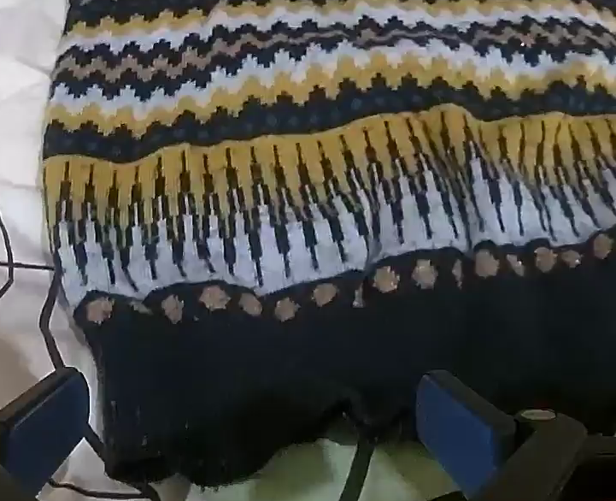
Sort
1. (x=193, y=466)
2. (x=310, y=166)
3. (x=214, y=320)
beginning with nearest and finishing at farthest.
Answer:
1. (x=193, y=466)
2. (x=214, y=320)
3. (x=310, y=166)

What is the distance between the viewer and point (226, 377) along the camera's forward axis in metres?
0.212

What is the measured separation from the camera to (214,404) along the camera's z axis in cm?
20.3

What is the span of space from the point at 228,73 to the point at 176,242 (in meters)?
0.104

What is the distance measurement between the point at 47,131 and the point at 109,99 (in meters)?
0.037

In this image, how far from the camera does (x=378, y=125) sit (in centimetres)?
30.2

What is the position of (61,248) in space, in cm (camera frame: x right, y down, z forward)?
(-9.9, -0.1, 24.4)

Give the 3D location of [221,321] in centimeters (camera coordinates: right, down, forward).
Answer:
(-3.1, 2.5, 22.8)

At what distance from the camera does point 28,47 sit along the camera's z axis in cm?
32.1

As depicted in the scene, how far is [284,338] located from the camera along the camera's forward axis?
23.4 centimetres

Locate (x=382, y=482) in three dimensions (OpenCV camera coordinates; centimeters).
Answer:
(2.6, 7.8, 20.3)

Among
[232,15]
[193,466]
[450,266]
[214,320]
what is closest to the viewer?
[193,466]

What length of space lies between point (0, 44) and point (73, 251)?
0.164m

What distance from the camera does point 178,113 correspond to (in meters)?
0.304

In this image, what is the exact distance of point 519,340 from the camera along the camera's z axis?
234 mm

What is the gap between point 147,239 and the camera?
258mm

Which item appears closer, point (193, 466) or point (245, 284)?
point (193, 466)

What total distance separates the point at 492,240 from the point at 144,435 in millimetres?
160

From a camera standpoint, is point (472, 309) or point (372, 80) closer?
point (472, 309)

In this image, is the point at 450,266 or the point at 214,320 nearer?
the point at 214,320

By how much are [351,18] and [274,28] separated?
0.046m

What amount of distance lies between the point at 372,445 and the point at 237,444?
0.151 ft

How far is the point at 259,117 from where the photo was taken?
30.1 cm
